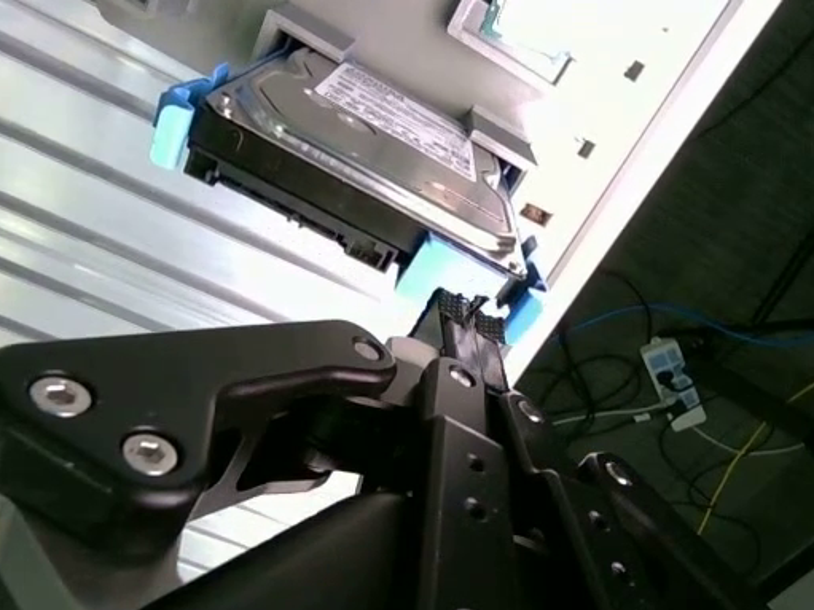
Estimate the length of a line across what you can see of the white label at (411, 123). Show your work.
True span ~ 6.1 cm
Edge pixels: (330, 76), (473, 159)
Apparent span = sqrt((473 - 330)**2 + (159 - 76)**2) = 165 px
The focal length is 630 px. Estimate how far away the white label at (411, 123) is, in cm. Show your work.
Depth = focal length * true span / apparent span = 630 * 6.1 / 165 = 23.3 cm
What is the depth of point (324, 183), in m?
0.169
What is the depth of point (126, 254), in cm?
34.7
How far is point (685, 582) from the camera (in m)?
0.101
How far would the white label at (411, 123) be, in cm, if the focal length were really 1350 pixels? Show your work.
Depth = focal length * true span / apparent span = 1350 * 6.1 / 165 = 49.9 cm
